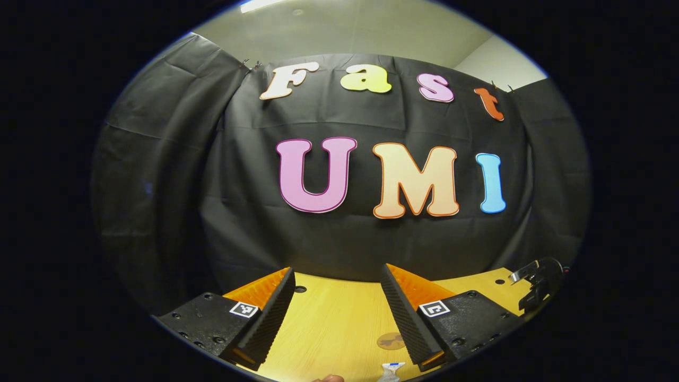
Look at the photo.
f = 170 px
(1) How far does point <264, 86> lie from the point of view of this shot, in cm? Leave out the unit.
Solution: 78.6
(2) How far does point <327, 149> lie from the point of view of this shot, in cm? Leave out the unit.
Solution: 59.2
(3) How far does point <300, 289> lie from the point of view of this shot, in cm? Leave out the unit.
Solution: 55.5
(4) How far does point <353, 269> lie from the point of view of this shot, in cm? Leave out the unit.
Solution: 59.9
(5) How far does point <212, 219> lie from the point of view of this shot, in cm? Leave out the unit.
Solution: 63.1
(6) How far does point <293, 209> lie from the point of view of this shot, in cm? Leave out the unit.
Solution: 62.2
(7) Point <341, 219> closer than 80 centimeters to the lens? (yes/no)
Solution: yes
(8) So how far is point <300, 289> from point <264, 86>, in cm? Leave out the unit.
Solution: 125.1
